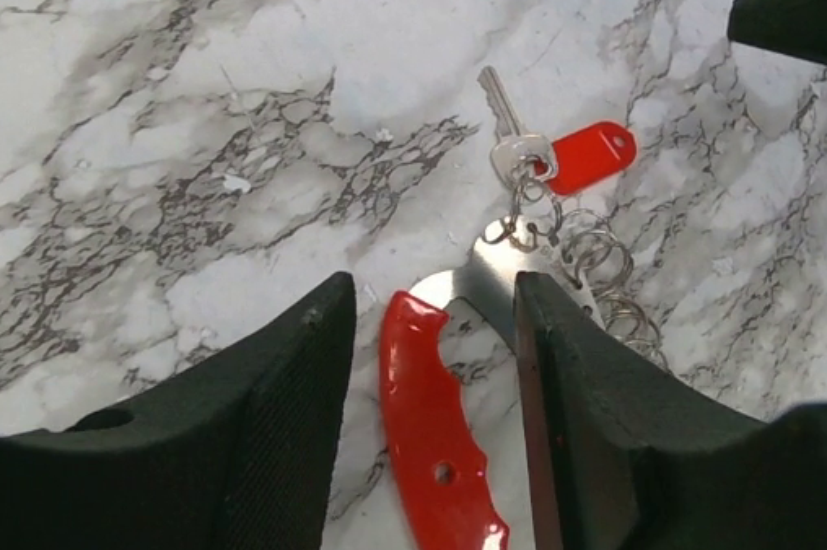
Operator: Going left to right through the image, is the red handle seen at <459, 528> the first of the red handle and the red tag seen at <598, 150> you would count?
Robot: yes
Operator: Which of the red handle or the red tag seen at <598, 150> leaves more empty space between itself and the bottom of the image?
Robot: the red tag
Operator: If this photo were mirrored left-to-right, would the red handle then appear to the left of the red tag seen at <598, 150>?
Robot: no
Operator: Scanning upward from the bottom edge of the image, which of the red handle or the silver key seen at <521, 148> do you hit first?
Robot: the red handle
